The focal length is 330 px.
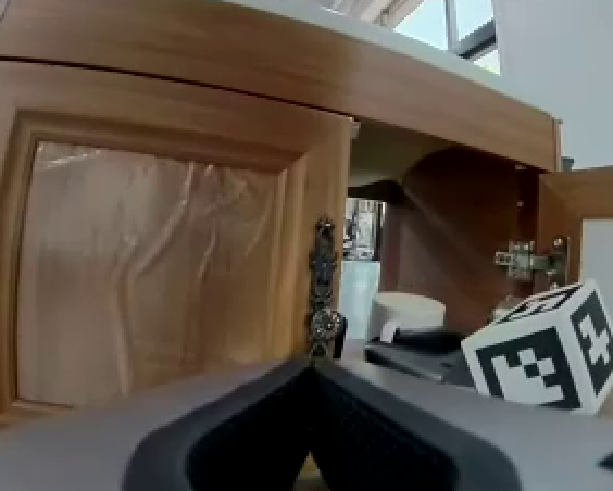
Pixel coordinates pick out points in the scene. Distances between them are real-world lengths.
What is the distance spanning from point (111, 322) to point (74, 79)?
160 mm

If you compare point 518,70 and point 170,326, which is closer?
point 170,326

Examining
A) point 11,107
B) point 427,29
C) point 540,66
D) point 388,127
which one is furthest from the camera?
point 427,29

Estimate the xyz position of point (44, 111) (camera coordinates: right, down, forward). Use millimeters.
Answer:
(-169, -81, 166)

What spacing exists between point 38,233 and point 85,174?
4.9 cm

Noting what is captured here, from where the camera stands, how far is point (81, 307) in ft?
0.61

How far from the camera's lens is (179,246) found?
20.3 cm

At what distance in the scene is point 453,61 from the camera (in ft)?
0.88

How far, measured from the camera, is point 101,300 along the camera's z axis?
18.9 cm

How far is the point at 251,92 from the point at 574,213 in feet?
1.13

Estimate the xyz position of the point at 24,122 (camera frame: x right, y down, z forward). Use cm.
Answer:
(-18.2, -7.4, 16.2)

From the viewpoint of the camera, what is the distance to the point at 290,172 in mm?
222

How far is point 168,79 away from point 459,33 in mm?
4471

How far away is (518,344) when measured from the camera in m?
0.17

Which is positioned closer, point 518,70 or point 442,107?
point 442,107

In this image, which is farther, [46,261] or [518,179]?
[518,179]

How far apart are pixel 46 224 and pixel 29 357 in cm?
8.9

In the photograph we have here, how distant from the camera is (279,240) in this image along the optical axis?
8.80 inches

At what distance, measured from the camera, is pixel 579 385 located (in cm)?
14.7

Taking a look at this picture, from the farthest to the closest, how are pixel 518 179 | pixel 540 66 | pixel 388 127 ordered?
pixel 540 66, pixel 518 179, pixel 388 127

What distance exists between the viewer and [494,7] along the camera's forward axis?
2400 mm

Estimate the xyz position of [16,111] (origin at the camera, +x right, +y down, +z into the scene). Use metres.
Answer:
(-0.188, -0.080, 0.159)

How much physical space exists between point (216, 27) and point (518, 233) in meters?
0.41
